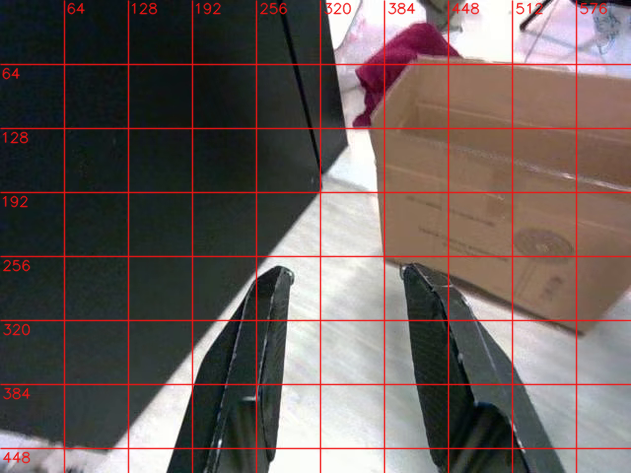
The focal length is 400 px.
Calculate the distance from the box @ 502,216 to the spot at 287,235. The distance separating the box @ 502,216 and the spot at 287,235 is roughly 55.9 centimeters.
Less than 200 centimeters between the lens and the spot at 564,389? yep
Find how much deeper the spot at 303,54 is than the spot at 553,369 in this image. The spot at 303,54 is farther from the camera than the spot at 553,369 by 12.2 centimeters.
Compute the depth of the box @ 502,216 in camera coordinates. Along the camera's viewing axis, the box @ 502,216 is 59.2 centimeters out.
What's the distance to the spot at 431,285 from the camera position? The depth of the spot at 431,285 is 8.8 centimeters.
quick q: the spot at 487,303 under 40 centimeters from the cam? nope
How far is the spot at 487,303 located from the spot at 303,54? The spot at 303,54 lies at a distance from the spot at 487,303 of about 64.7 centimeters.
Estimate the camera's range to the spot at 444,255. The estimated depth of the spot at 444,255 from the camera is 75.6 centimeters.
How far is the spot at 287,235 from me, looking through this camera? The range from the camera to the spot at 287,235 is 102.6 centimeters.
